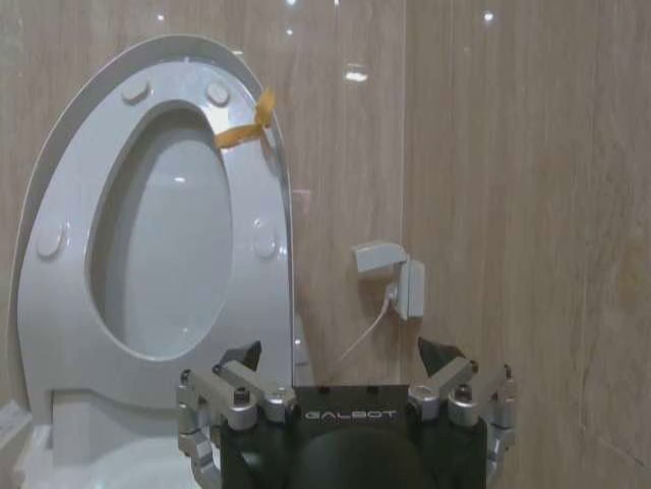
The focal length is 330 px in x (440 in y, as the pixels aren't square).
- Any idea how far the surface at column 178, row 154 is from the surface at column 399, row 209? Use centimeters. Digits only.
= 52.7
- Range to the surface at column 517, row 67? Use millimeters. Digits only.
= 456
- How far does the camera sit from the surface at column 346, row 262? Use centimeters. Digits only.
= 82.3
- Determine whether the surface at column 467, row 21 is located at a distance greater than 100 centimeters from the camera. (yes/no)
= No.
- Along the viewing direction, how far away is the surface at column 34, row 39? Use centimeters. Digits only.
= 74.2
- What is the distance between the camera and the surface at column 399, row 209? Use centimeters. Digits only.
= 84.6
